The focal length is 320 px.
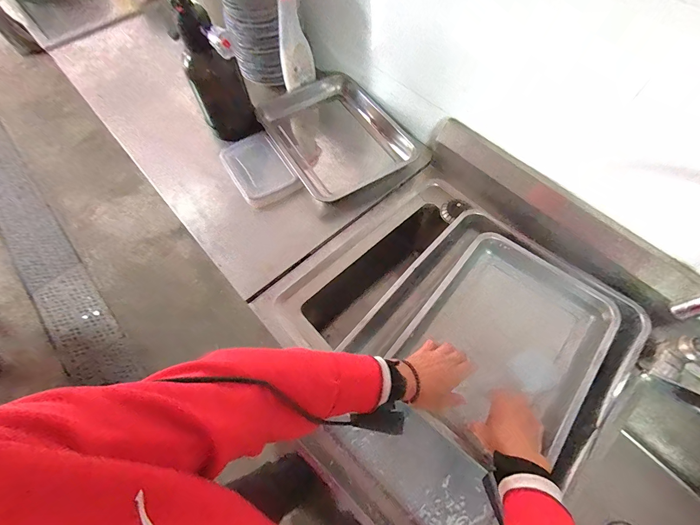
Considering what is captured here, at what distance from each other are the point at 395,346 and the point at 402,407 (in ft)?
0.333

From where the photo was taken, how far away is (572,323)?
60.0 centimetres

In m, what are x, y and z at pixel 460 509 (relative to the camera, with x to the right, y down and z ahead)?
(0.170, 0.378, 0.487)

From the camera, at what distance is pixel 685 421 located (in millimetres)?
645

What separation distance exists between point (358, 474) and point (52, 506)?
17.05 inches

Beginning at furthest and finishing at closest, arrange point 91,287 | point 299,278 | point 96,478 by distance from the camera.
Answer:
point 91,287
point 299,278
point 96,478

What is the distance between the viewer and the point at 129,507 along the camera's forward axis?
0.639 feet

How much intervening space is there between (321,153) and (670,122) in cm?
91.5

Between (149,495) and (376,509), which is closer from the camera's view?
(149,495)

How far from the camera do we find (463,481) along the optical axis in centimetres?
50.1

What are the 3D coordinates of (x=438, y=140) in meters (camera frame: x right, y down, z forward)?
(0.211, -0.289, 0.755)

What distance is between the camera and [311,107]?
0.956 meters

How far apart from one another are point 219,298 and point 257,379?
4.272 ft

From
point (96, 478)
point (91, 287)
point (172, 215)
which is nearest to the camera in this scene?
point (96, 478)

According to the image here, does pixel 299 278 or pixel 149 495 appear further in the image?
pixel 299 278

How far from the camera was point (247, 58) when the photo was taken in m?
0.849

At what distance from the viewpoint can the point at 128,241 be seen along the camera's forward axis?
1598mm

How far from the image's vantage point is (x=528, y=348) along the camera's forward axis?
23.48 inches

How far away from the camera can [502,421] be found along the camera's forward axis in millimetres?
454

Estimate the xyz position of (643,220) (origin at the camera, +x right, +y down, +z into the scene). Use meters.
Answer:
(0.543, -0.079, 0.588)

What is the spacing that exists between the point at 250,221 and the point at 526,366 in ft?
2.076

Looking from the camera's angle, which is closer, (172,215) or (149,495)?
(149,495)

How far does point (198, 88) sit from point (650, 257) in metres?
1.024
